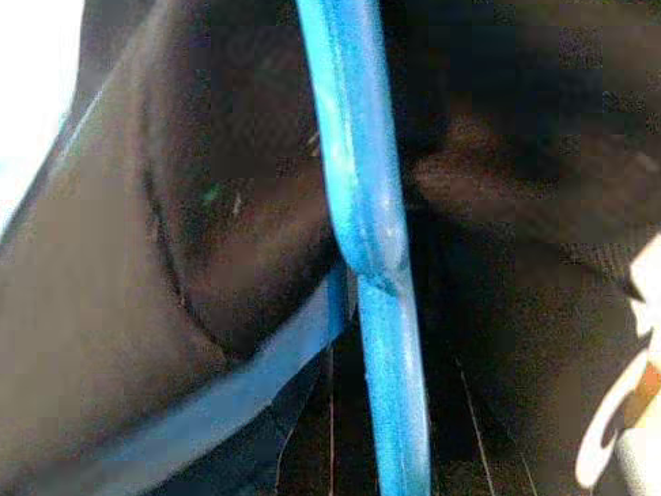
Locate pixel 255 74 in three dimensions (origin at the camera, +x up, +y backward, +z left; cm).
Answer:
(2.1, -6.8, 0.9)

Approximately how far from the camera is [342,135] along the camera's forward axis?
57 millimetres

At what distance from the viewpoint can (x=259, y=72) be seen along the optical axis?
6.8 cm

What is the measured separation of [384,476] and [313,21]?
0.166 feet

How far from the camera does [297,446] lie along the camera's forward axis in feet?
0.227

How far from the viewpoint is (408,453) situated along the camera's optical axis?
61 mm

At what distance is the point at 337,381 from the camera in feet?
0.245

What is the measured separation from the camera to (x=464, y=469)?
0.221 feet

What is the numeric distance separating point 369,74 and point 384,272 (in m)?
0.021

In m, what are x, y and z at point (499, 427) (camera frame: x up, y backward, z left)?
(-0.024, -0.072, -0.023)

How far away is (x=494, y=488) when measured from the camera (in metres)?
0.065

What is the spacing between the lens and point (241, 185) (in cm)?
7.1

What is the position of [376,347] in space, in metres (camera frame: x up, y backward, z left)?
(-0.011, -0.059, -0.005)

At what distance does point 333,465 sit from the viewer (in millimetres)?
67
